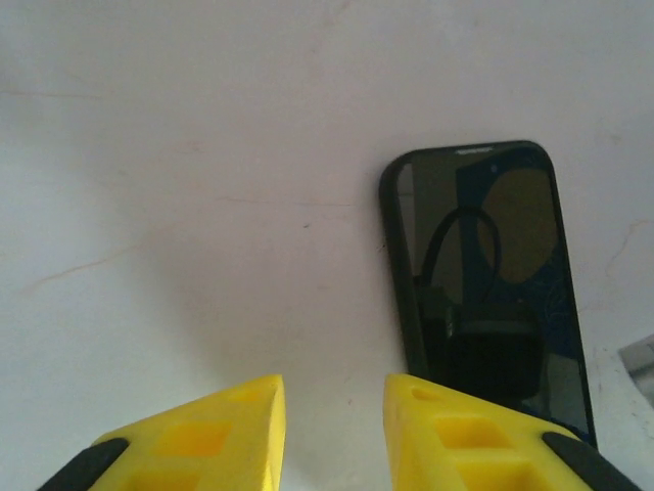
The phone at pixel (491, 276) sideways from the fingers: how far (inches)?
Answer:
2 inches right
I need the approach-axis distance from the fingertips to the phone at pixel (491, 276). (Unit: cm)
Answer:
6 centimeters
